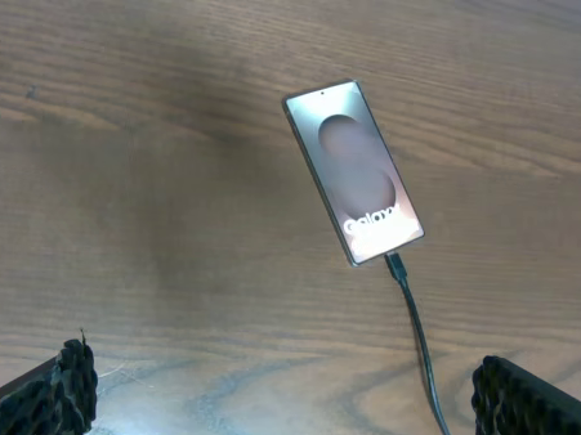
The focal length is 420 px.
Give the along-axis distance from the fingertip plane to the phone. (in m)
0.288
If the gripper were to line up with the phone, would it shift left or right?
right
